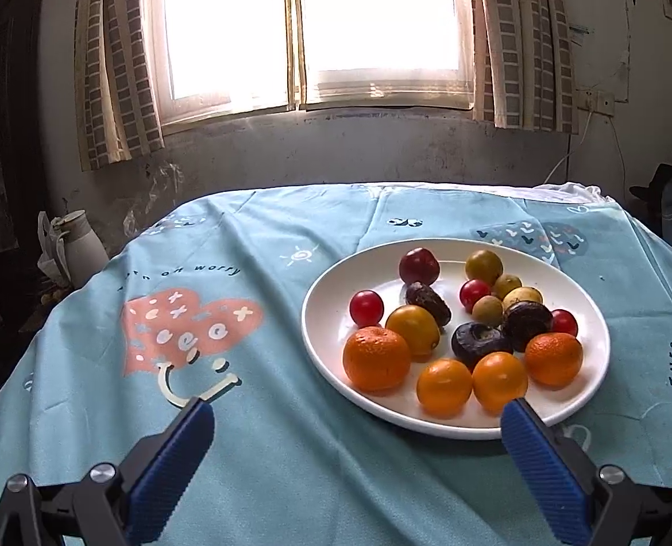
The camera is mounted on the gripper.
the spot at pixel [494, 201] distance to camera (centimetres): 55.3
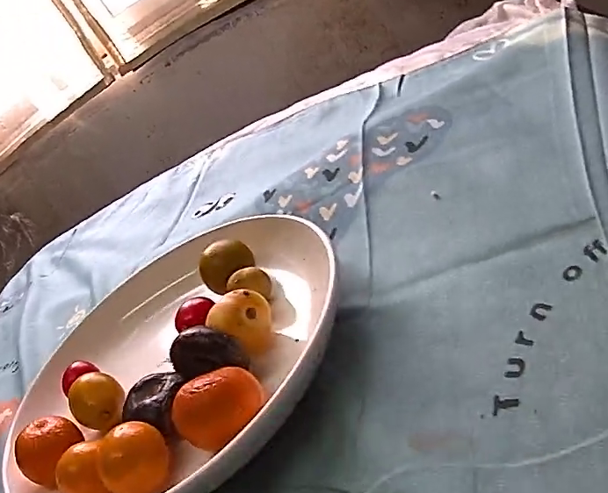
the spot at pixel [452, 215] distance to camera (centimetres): 30.8
